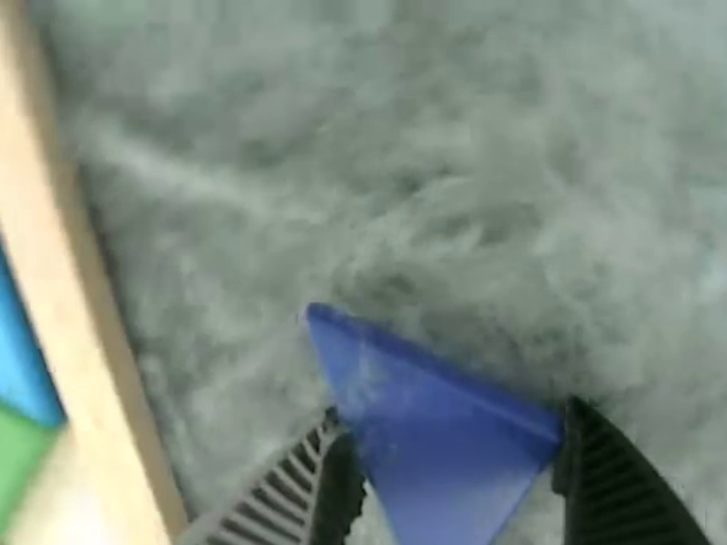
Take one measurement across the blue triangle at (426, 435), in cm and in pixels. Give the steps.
Real span ≈ 3.0 cm
Edges: (362, 464), (518, 396)
Span in the image = √((518 − 362)² + (464 − 396)²) = 170 px
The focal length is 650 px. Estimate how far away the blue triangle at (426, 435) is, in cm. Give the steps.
Depth = focal length × real span / span in the image = 650 × 3.0 / 170 = 11.5 cm
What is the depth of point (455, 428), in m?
0.11
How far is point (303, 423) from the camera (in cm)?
12.0
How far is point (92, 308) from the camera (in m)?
0.10
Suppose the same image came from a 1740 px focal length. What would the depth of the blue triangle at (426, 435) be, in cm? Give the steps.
Depth = focal length × real span / span in the image = 1740 × 3.0 / 170 = 30.7 cm
